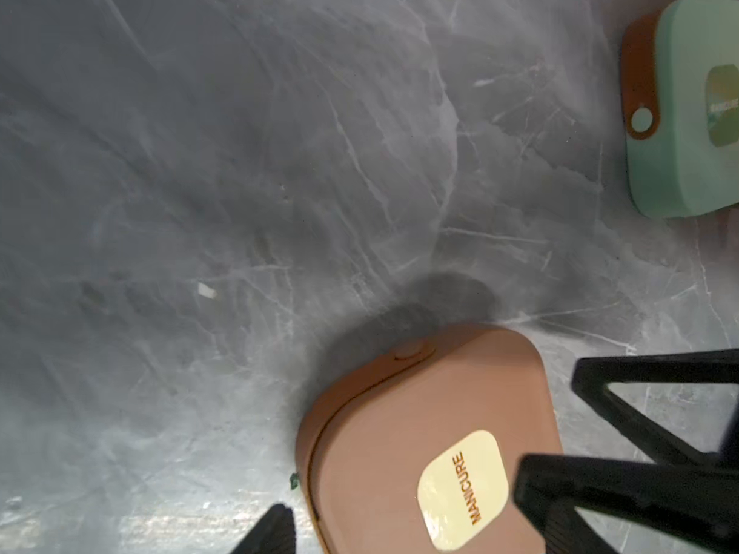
**Question:** For a robot that picked up the mint green case @ (696, 103), which way would it carry it to reach the brown case @ (431, 481), left or right in the frame?
(a) right
(b) left
**Answer:** b

**Question:** From the brown case @ (431, 481), is the mint green case @ (696, 103) down or up in the frame?
(a) down
(b) up
**Answer:** b

**Question:** Would the fingertips overshoot the mint green case @ (696, 103) if the gripper advanced 35 cm?
(a) Yes
(b) No
**Answer:** a

